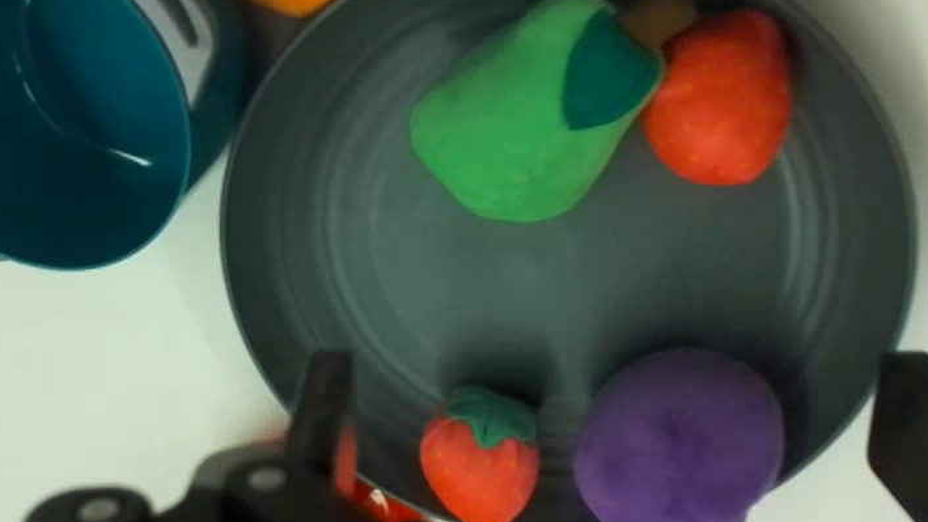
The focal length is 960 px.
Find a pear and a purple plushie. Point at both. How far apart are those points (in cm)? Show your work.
Pear: at (526, 127), depth ≈ 29.4 cm
Purple plushie: at (681, 452), depth ≈ 34.6 cm
Difference across the image ≈ 12.6 cm
Depth difference = 34.6 − 29.4 = 5.2 cm
Distance = √(difference across the image² + depth difference²) = √(12.6² + 5.2²) = 13.6 cm
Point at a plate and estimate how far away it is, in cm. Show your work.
Pixel: (551, 278)
Edges: (243, 338), (888, 120)
Span in pixels = √((888 − 243)² + (338 − 120)²) = 681 px
True span ≈ 25.1 cm
Depth = focal length × true span / span in pixels = 960 × 25.1 / 681 = 35.4 cm
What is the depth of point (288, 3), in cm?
32.5
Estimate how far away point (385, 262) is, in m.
0.399
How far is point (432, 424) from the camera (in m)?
0.394
